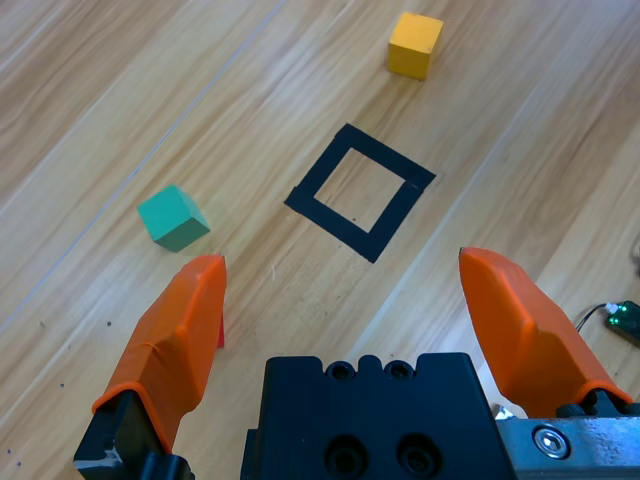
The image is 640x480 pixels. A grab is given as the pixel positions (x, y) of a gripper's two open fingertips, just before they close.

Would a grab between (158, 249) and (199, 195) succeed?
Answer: Yes

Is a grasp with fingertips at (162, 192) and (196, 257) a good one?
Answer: Yes

